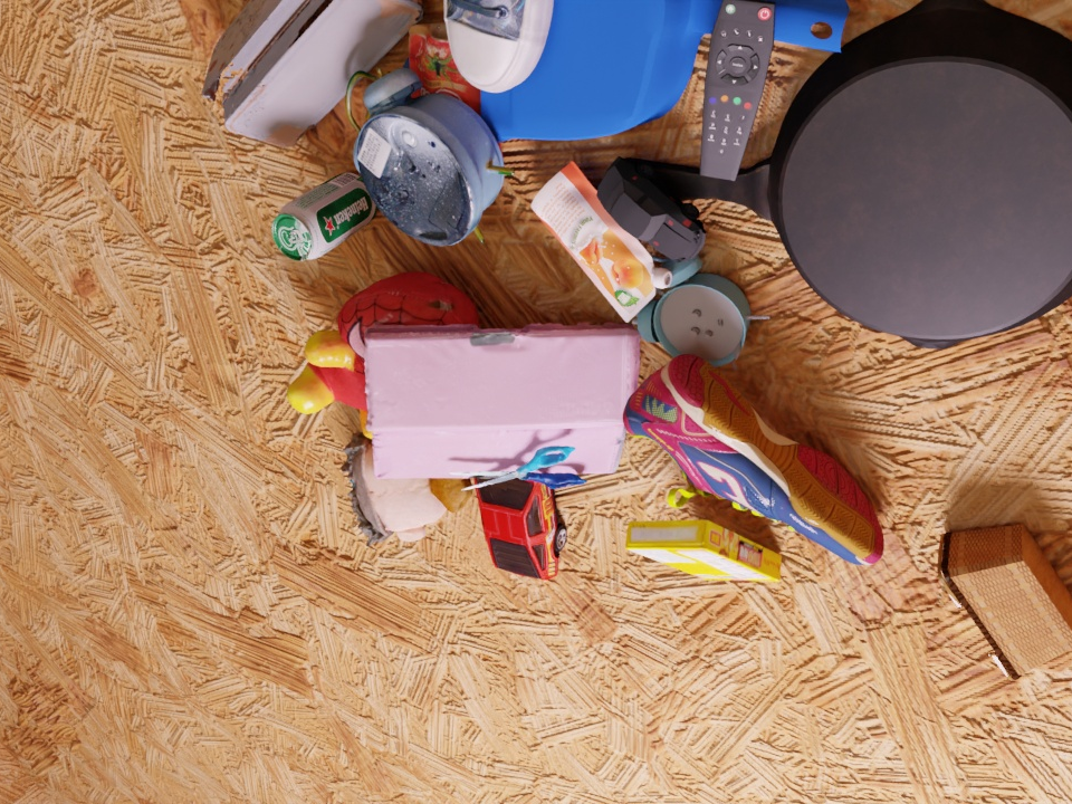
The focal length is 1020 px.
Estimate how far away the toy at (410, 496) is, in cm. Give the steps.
Endpoints: (350, 481), (462, 481)
Physical size ≈ 11.6 cm
Apparent size = 462 − 350 = 112 px
Distance = focal length × physical size / apparent size = 1020 × 11.6 / 112 = 105.6 cm
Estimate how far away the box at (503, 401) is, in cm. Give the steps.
Endpoints: (365, 386), (638, 382)
Physical size ≈ 23.7 cm
Apparent size = √((638 − 365)² + (386 − 382)²) = 273 px
Distance = focal length × physical size / apparent size = 1020 × 23.7 / 273 = 88.5 cm
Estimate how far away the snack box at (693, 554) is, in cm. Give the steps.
Endpoints: (627, 533), (781, 564)
Physical size ≈ 13.6 cm
Apparent size = √((781 − 627)² + (564 − 533)²) = 157 px
Distance = focal length × physical size / apparent size = 1020 × 13.6 / 157 = 88.4 cm
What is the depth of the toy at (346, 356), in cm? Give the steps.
Endpoints: (300, 413), (442, 279)
Physical size ≈ 18.2 cm
Apparent size = √((442 − 300)² + (413 − 279)²) = 195 px
Distance = focal length × physical size / apparent size = 1020 × 18.2 / 195 = 95.2 cm
